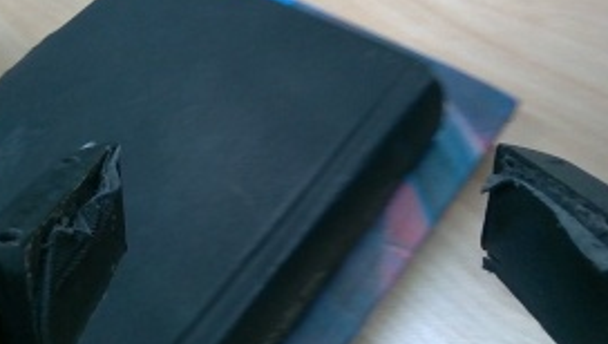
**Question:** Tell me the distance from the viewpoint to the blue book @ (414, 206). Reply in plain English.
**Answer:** It's 18.2 centimeters away.

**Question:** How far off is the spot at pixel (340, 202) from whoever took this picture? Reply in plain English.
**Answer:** It's 15.2 centimeters away.

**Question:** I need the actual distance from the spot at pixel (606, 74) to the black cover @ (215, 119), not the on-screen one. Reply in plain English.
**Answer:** 19.1 centimeters

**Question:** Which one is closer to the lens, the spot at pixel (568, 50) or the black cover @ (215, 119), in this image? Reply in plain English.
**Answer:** It looks like the black cover @ (215, 119) is nearer.

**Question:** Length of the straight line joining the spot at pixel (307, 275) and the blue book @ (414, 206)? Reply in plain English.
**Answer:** Close to 5.2 centimeters.

